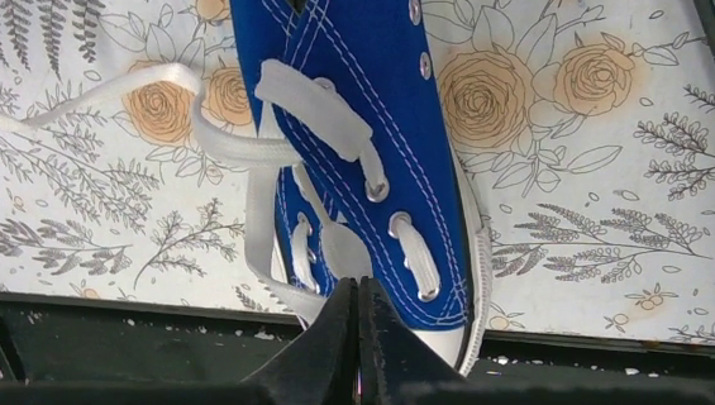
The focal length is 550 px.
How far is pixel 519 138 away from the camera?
216 mm

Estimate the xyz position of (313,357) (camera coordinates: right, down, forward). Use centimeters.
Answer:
(-0.7, 2.6, 9.0)

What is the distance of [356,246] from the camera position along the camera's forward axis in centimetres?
18.3

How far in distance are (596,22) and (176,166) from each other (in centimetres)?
19.4

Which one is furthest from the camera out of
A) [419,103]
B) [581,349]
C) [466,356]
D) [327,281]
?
[581,349]

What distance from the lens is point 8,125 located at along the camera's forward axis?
28.9cm

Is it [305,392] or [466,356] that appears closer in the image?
[305,392]

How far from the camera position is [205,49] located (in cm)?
24.0

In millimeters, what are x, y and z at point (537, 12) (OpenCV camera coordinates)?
(64, -68, 197)

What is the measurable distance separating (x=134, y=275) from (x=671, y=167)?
10.62 inches

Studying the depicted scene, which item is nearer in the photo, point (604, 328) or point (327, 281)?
point (327, 281)

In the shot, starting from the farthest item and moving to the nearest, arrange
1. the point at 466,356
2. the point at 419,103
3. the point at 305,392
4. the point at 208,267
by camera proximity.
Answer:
the point at 208,267, the point at 466,356, the point at 419,103, the point at 305,392

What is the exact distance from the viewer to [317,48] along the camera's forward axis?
0.534 ft

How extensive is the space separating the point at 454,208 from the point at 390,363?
11.4 centimetres

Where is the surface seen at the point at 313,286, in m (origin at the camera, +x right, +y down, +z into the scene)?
(-0.017, 0.033, 0.211)

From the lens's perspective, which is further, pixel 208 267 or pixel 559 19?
pixel 208 267

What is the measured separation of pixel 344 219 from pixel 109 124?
155 mm

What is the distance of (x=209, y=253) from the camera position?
28.5cm

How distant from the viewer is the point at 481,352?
260mm

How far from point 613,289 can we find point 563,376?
0.051 m

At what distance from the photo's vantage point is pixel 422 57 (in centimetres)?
17.5

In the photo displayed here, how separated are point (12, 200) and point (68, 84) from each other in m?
0.091

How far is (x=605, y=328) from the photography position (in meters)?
0.237
